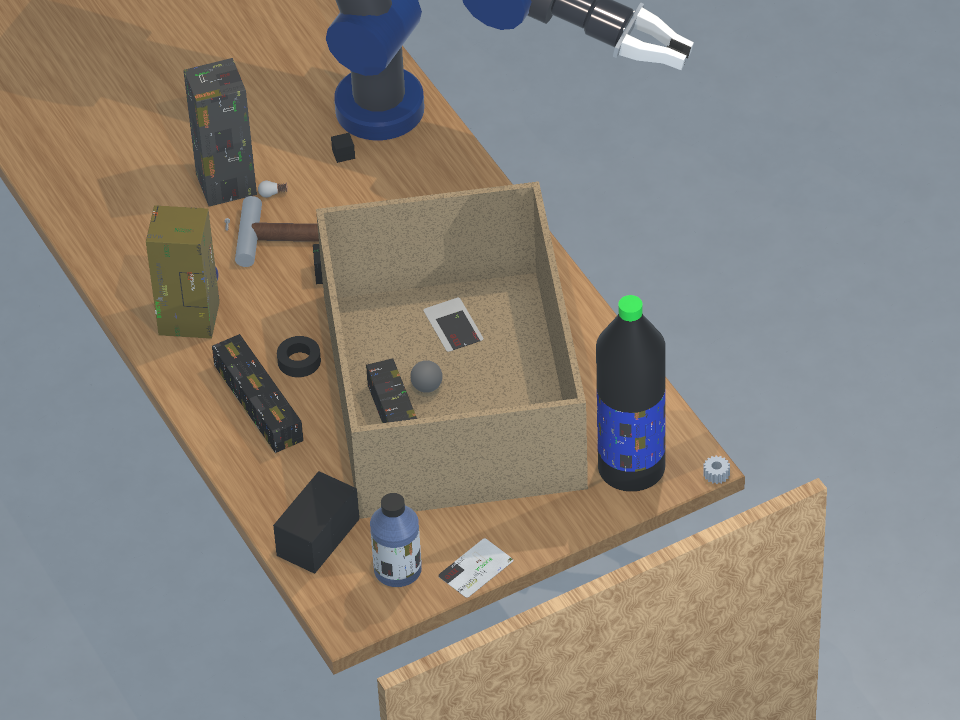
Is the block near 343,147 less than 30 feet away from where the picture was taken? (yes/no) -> yes
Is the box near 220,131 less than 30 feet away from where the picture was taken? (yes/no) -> yes
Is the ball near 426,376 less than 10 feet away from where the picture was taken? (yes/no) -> no
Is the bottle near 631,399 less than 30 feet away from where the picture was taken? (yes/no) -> yes
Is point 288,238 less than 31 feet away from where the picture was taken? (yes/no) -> yes
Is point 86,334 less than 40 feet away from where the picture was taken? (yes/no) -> yes
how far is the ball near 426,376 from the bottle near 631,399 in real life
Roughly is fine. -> approximately 1 foot
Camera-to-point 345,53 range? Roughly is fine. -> approximately 18 feet
